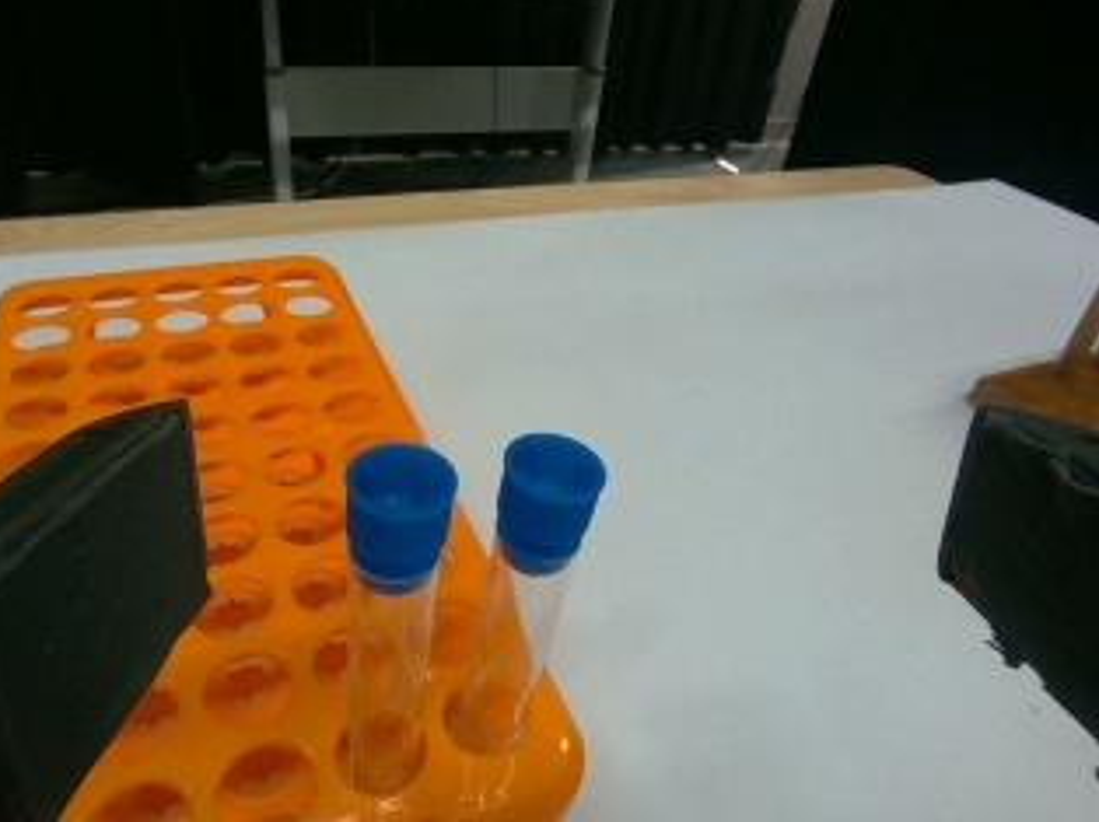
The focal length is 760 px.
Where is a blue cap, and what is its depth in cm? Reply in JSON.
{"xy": [400, 473], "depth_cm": 11.2}
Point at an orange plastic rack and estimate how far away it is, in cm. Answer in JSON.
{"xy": [239, 337], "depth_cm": 26.5}
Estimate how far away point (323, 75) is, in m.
1.65
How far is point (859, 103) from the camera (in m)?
1.43
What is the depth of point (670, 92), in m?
2.40
